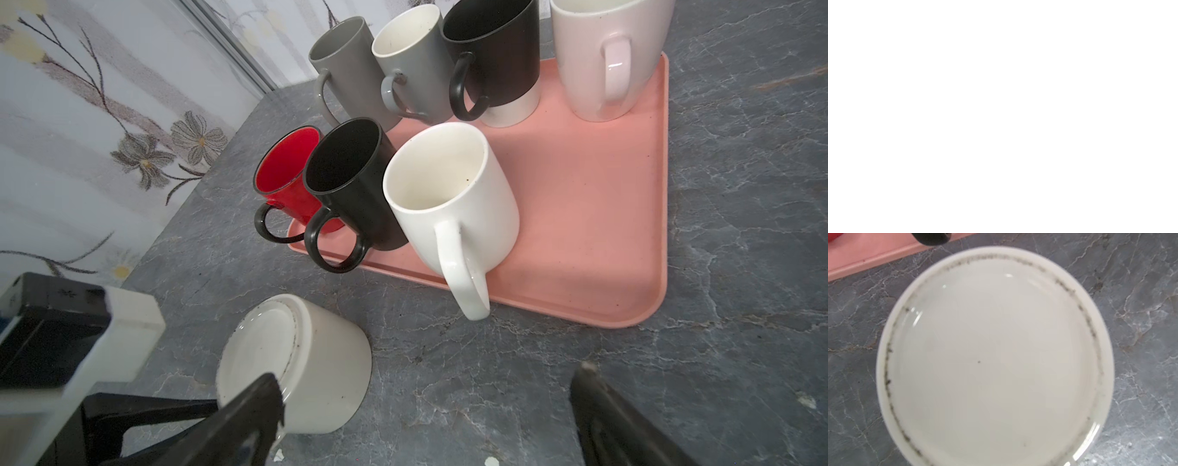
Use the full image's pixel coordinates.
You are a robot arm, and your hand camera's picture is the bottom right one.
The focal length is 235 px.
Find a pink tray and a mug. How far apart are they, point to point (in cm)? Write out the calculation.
Pink tray: pixel (872, 259), depth: about 15.5 cm
Mug: pixel (991, 368), depth: about 7.8 cm
Gap across the image: about 10.4 cm
Depth gap = 15.5 - 7.8 = 7.7 cm
Total distance = sqrt(gap across the image^2 + depth gap^2) = sqrt(10.4^2 + 7.7^2) = 12.9 cm
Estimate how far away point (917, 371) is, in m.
0.079
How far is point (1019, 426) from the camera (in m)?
0.075
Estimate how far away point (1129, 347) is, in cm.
15.3
